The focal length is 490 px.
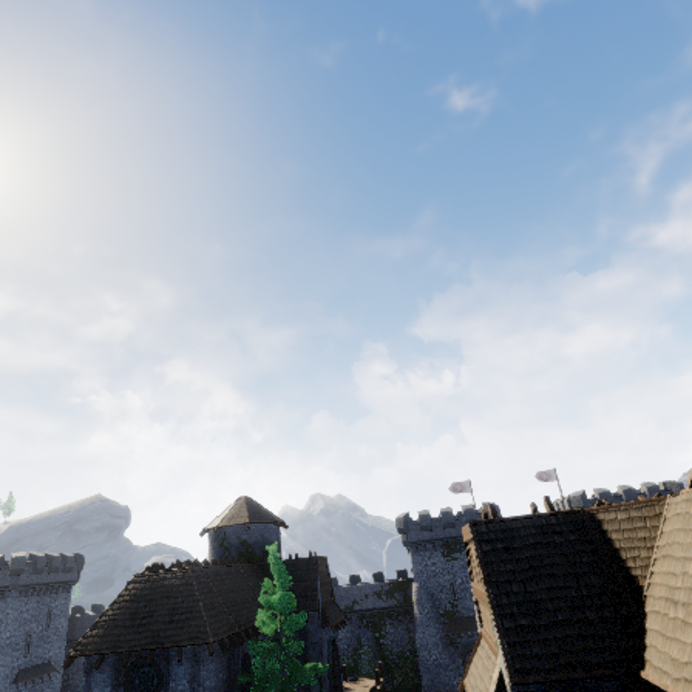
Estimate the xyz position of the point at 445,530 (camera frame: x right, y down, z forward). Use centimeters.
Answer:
(1118, 2096, 5801)

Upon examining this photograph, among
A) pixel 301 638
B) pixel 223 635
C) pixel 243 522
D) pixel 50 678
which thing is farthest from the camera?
pixel 50 678

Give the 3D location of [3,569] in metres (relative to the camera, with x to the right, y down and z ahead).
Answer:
(-36.40, 23.59, 52.33)

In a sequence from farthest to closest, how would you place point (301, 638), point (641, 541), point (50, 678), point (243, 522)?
1. point (50, 678)
2. point (243, 522)
3. point (301, 638)
4. point (641, 541)

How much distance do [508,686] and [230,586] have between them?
72.2 ft

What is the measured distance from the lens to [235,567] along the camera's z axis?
32.2 metres

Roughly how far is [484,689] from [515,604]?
8.79ft

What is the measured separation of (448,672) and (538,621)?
163 ft

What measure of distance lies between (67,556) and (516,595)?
6317cm

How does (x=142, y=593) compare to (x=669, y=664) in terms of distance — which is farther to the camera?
(x=142, y=593)

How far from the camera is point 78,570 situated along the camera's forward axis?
201ft

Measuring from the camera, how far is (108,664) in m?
23.3

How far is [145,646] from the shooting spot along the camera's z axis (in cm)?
2314

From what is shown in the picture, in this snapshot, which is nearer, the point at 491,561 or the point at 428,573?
the point at 491,561

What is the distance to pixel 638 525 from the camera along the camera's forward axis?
12.4 m

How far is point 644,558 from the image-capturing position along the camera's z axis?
1189 centimetres

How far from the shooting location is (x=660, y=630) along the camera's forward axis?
1022 cm

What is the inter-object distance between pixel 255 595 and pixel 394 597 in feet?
106

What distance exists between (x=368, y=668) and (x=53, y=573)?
37.2m

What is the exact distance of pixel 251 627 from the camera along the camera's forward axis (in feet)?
94.5

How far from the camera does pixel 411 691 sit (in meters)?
53.9

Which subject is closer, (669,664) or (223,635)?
(669,664)

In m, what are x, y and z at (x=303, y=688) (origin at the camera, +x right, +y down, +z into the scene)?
(-2.81, 21.70, 32.51)
